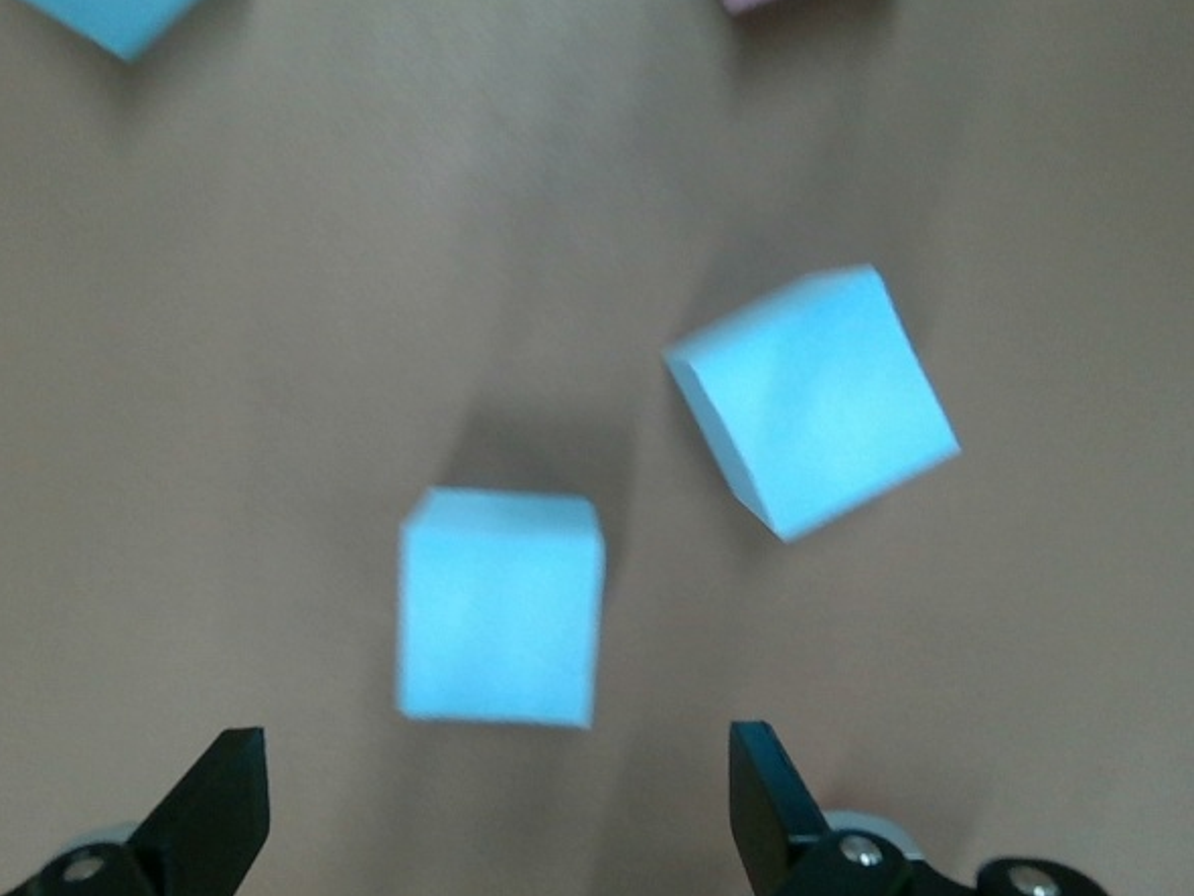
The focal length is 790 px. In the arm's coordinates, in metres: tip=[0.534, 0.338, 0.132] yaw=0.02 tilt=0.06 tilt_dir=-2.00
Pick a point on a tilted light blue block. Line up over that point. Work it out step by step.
Tilted light blue block: pixel (813, 400)
Where the gripper would land: (518, 604)
Offset right in the image ≈ 0.088 m
Offset up in the image ≈ 0.061 m
Image right, in the arm's axes = (cos(yaw), sin(yaw)) = (cos(0.02), sin(0.02)) = (1.000, 0.020)
Image up, in the arm's axes = (-sin(yaw), cos(yaw)) = (-0.020, 1.000)
Move = offset right × image right + offset up × image up = 0.088 × (1.000, 0.020) + 0.061 × (-0.020, 1.000) = (0.087, 0.063) m
New position = tip + move = (0.534, 0.338) + (0.087, 0.063) = (0.621, 0.401) m
Length of the move = √(0.087² + 0.063²) = 0.107 m
Lined up already (within 0.02 m)? 0.107 ≥ 0.02, so no
